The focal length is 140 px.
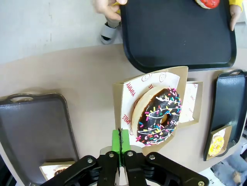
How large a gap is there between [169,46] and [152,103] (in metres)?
0.151

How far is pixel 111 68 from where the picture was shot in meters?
0.360

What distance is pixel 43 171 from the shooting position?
0.357 m

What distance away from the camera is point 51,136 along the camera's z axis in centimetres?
36.8

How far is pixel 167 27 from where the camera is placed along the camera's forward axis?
9.67 inches

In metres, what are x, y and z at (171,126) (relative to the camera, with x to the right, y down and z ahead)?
(0.070, 0.046, 0.192)

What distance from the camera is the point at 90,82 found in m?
0.357

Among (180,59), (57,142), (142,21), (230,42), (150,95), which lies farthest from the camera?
(57,142)

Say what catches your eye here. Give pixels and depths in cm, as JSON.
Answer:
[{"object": "white liner", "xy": [129, 101], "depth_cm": 16.1}]

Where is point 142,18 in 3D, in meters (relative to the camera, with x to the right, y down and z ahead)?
(0.036, -0.143, 0.233)

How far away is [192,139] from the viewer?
47.8 centimetres

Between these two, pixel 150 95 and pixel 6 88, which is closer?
pixel 150 95

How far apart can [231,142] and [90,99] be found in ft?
2.390

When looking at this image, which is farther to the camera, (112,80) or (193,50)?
(112,80)

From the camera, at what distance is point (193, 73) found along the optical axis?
16.15 inches

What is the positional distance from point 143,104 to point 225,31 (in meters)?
0.334

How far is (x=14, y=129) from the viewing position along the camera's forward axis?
1.116 ft

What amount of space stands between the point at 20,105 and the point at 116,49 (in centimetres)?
32.0
